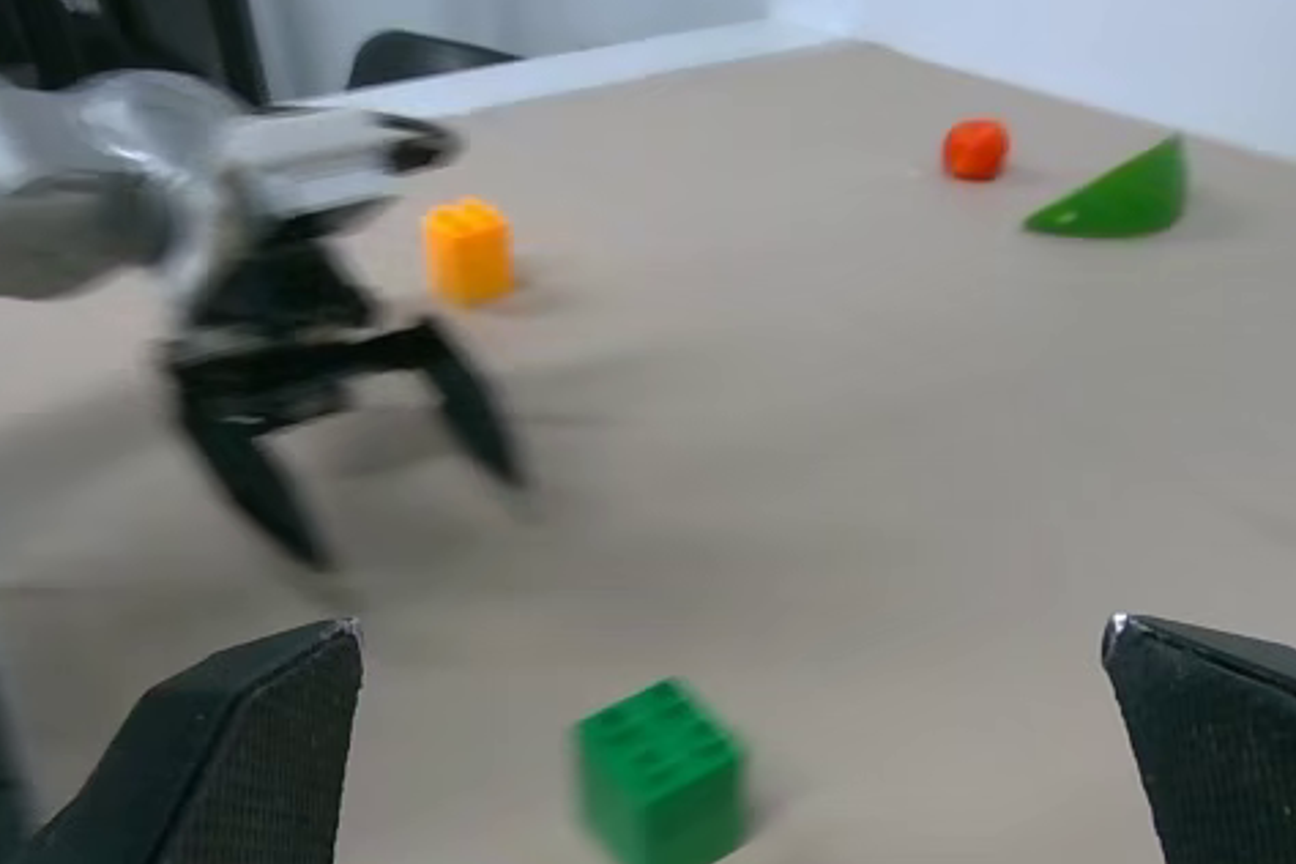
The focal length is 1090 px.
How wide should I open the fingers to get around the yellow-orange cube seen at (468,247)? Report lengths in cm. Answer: approx. 4.3 cm
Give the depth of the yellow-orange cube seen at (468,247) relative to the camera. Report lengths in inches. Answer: approx. 19.8 in
